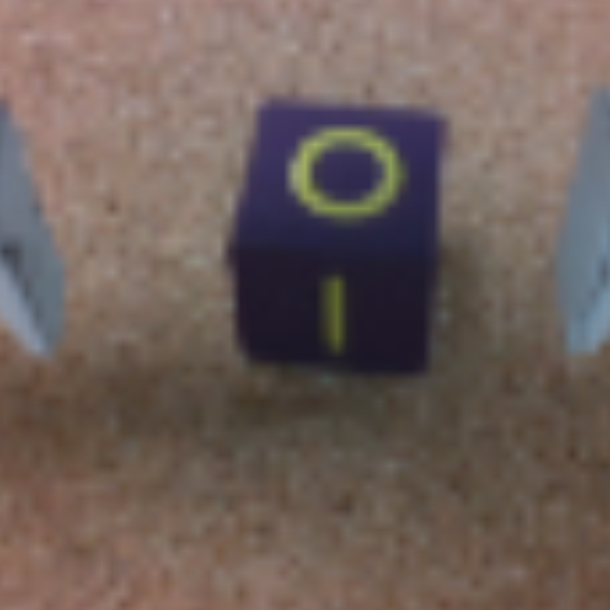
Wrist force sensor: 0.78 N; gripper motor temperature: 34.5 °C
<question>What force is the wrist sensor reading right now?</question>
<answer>The wrist force sensor reads 0.78 N.</answer>
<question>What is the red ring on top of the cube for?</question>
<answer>The ring is yellow, not red.</answer>
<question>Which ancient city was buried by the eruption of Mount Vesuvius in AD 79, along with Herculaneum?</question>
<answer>Pompeii</answer>
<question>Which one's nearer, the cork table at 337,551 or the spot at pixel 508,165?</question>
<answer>cork table at 337,551</answer>
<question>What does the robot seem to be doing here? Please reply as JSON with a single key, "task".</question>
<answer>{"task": "lining up the gripper to grasp a block"}</answer>
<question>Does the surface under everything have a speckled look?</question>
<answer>Yes, the surface is speckled all over.</answer>
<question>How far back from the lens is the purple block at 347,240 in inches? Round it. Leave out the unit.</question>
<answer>7</answer>
